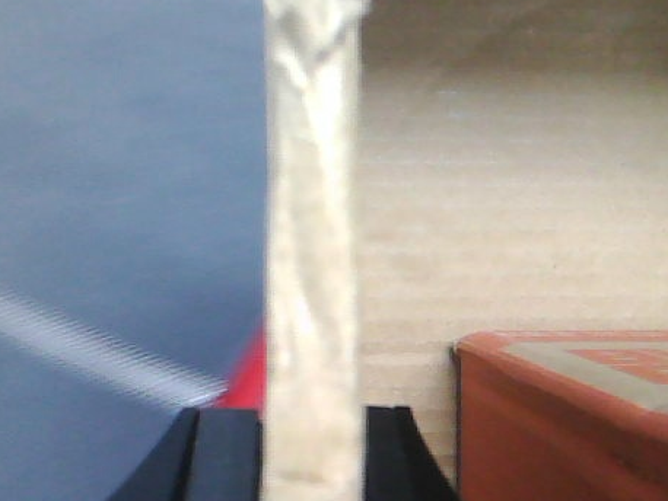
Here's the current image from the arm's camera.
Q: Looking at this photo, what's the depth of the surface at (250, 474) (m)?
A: 0.091 m
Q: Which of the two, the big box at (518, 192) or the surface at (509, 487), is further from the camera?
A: the big box at (518, 192)
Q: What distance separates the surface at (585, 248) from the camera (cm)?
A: 27.1 cm
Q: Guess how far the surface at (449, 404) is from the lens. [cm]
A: 26.3 cm
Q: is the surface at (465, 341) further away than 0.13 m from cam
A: yes
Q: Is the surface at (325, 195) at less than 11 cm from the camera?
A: yes
